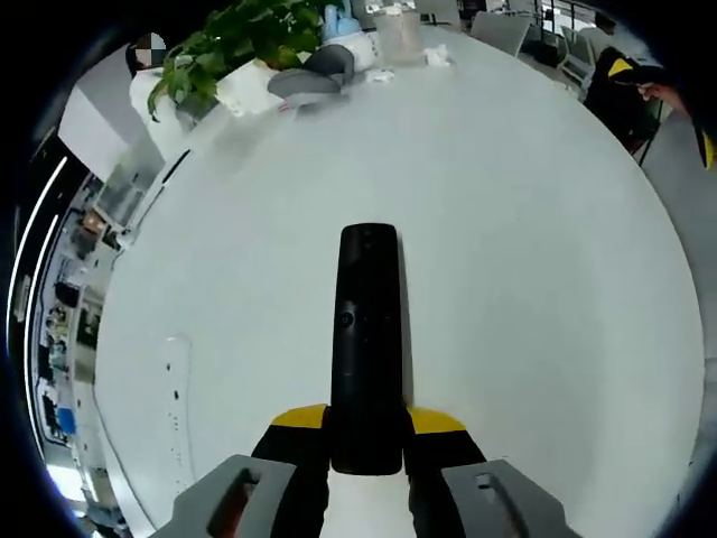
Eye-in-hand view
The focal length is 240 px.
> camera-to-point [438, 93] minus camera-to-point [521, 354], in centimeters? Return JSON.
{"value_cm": 11.4}
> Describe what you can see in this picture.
A wide-angle view shows a gripper with yellow-marked tips at a long black object on a white table, with a green plant and other items at the far edge and a cluttered room beyond.
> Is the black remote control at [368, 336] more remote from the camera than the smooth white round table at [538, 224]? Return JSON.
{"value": false}
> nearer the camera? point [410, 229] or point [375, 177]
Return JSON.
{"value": "point [410, 229]"}
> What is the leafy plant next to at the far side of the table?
The leafy plant is next to a grey, rounded object that looks like a cap.
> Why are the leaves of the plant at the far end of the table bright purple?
They aren't purple; they're green.
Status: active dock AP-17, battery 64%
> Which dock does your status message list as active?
AP-17
